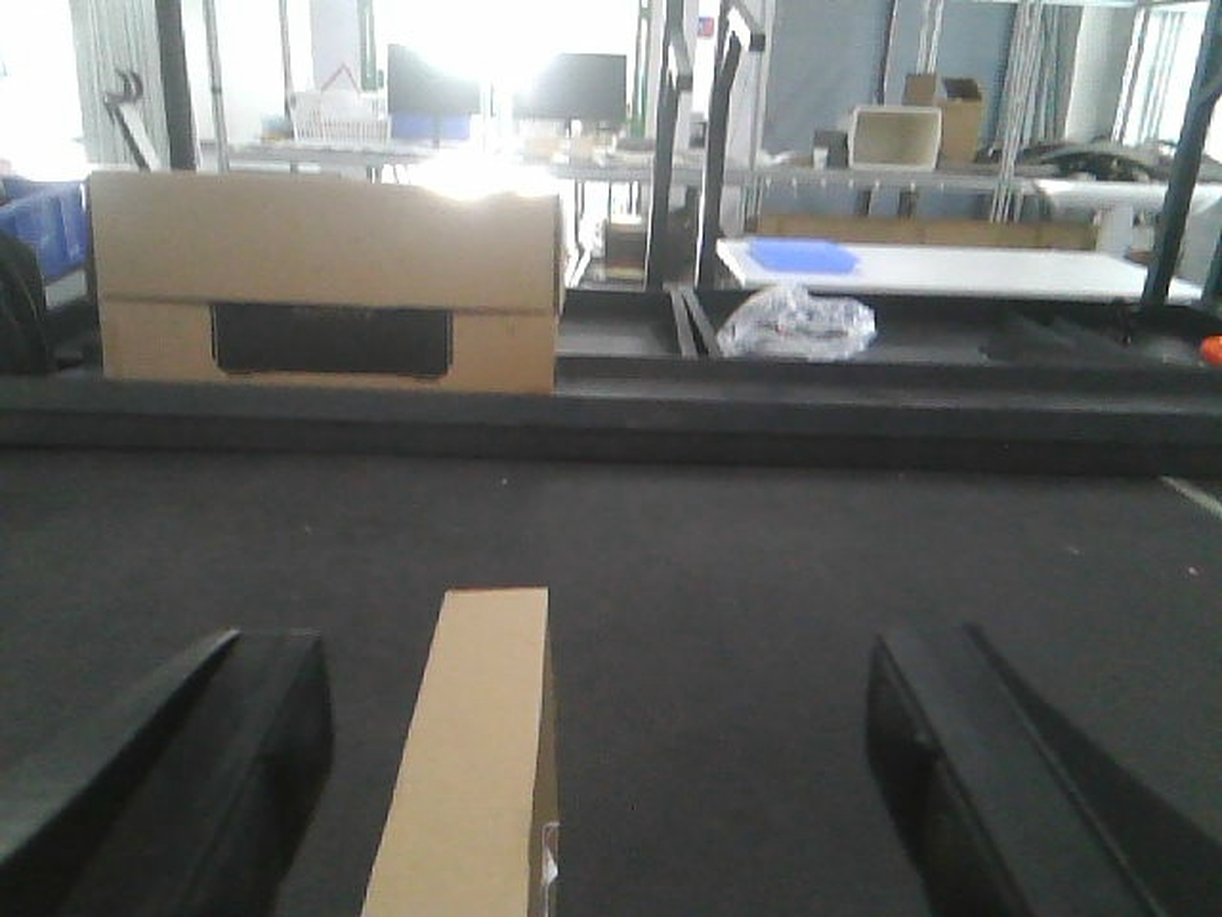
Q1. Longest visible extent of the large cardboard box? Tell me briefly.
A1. close to 0.47 meters

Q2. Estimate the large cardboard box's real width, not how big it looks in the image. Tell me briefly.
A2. Looks like 0.22 meters.

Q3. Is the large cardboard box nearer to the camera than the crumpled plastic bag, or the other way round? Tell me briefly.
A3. The large cardboard box, by the look of it.

